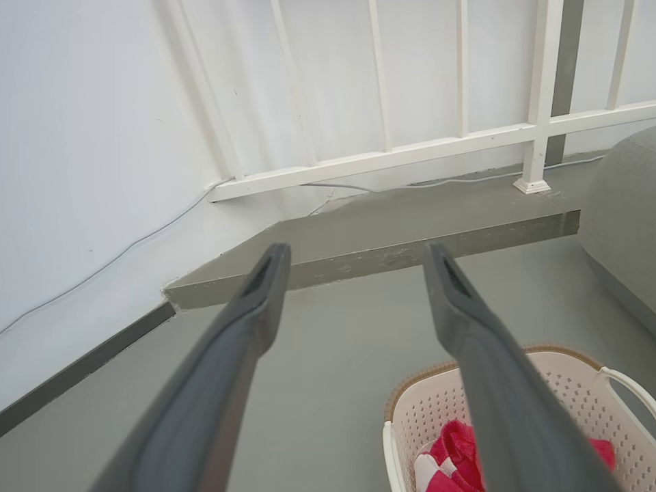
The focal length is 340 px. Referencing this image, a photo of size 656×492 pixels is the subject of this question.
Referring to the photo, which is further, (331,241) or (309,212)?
(309,212)

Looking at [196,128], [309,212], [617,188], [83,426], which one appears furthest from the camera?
[309,212]

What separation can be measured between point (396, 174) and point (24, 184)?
0.90 meters

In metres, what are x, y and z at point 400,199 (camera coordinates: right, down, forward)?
(0.221, -0.141, 0.998)

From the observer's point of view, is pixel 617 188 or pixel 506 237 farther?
pixel 506 237

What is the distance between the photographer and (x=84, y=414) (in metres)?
0.68

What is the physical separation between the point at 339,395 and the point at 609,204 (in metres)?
0.57

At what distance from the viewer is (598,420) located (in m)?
0.40

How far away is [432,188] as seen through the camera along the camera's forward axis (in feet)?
3.34

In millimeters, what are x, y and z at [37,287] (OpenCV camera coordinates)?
(-571, 81, 665)

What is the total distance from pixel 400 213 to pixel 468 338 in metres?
0.88

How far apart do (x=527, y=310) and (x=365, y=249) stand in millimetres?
372

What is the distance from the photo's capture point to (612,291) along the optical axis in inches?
22.46

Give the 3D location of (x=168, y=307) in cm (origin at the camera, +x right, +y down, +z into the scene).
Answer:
(-40.3, 15.6, 86.6)

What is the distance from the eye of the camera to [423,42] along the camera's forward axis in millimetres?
832

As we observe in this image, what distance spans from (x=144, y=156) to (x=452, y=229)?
0.72m

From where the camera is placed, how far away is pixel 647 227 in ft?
1.50

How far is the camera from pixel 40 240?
64.7 cm

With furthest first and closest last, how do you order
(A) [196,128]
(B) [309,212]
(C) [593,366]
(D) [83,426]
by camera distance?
(B) [309,212]
(A) [196,128]
(D) [83,426]
(C) [593,366]

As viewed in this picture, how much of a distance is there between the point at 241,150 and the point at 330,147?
0.28 m

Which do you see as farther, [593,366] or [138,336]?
[138,336]

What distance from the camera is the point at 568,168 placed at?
0.95 metres

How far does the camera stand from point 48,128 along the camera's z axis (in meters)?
0.60
